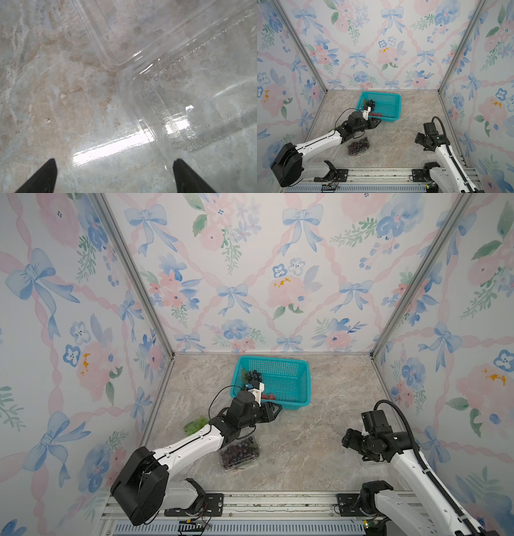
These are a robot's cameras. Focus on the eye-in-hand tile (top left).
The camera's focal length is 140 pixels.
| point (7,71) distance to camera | 20.9 centimeters |
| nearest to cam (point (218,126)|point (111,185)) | point (218,126) |
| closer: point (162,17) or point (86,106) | point (162,17) |
